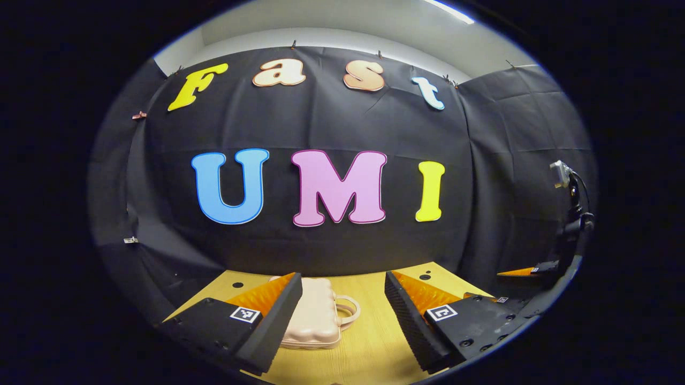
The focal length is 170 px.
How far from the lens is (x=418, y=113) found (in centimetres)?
66.3

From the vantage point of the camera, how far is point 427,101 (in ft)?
2.220

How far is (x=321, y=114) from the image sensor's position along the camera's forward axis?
0.600 m

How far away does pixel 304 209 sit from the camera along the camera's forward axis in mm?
597

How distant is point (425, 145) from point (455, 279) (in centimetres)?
68.3

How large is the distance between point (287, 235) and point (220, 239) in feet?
1.041

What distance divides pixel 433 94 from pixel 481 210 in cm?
76.2

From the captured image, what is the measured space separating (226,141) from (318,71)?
54.3 centimetres

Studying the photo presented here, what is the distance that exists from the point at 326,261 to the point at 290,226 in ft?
0.716

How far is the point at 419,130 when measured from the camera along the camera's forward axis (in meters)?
0.655

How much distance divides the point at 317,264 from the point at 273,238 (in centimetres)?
21.3

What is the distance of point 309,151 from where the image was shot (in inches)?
23.32

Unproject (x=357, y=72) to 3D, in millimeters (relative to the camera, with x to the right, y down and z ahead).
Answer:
(78, -677, 623)

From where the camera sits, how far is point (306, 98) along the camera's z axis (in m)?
0.588

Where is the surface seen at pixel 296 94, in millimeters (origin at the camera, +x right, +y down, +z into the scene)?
(-186, -481, 583)

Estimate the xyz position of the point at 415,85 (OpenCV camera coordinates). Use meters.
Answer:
(0.394, -0.671, 0.668)

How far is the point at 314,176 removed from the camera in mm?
597

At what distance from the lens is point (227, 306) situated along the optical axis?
0.197ft
